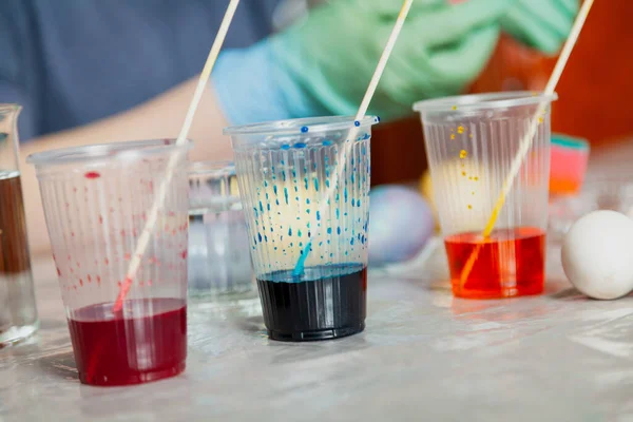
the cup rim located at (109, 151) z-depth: 20.9 in.
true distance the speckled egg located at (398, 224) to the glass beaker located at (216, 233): 4.5 in.
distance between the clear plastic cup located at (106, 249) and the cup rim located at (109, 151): 1.6 in.
